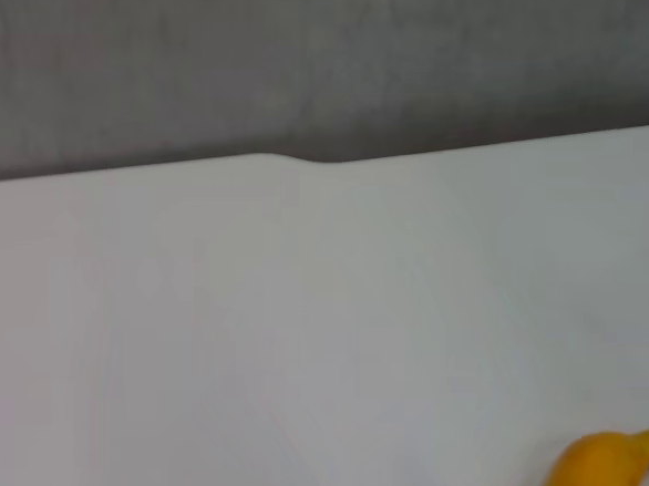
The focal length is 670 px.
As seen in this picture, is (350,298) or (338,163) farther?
(338,163)

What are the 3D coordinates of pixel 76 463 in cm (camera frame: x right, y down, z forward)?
(-11.5, 10.3, 31.7)

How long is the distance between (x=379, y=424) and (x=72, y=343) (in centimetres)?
16.8

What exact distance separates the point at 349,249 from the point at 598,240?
16.7 centimetres

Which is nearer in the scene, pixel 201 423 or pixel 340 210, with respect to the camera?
pixel 201 423

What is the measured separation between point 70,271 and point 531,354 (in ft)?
0.883

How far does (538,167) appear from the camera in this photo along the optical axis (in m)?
0.500

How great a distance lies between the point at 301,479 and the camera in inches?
12.50

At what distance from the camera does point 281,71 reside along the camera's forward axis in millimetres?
450

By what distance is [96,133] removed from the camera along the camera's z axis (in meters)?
0.451

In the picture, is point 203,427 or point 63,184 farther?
point 63,184

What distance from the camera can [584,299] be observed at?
0.410 m

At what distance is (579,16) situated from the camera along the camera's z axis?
0.471 m

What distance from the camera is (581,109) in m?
0.542

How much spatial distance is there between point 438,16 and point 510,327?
206mm

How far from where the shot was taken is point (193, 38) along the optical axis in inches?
16.46

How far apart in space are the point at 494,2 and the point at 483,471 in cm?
29.3

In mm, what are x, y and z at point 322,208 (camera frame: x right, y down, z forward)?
(-1, -23, 452)

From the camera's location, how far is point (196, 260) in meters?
0.411

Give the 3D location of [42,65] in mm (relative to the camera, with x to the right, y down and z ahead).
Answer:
(-168, -106, 408)

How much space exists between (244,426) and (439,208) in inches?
8.14
